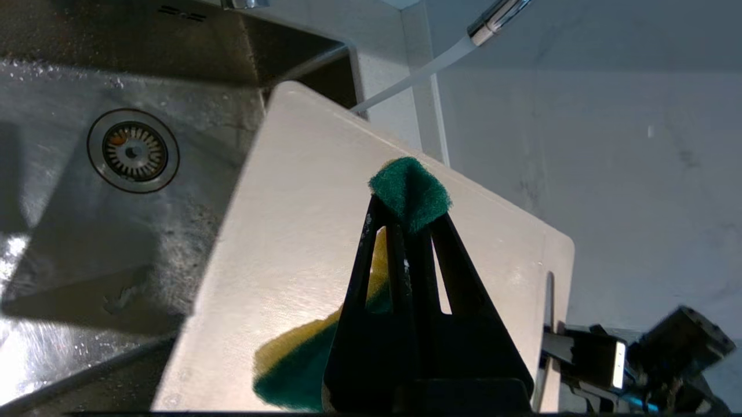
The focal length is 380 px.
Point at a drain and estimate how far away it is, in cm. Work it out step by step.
Pixel: (132, 146)
Edge pixels: (133, 109), (133, 191)
Apparent size = 191 − 109 = 82 px
Physical size ≈ 11.5 cm
Distance = focal length × physical size / apparent size = 380 × 11.5 / 82 = 53.3 cm
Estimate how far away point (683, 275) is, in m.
0.552
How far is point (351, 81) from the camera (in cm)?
59.4
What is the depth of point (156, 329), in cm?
51.4
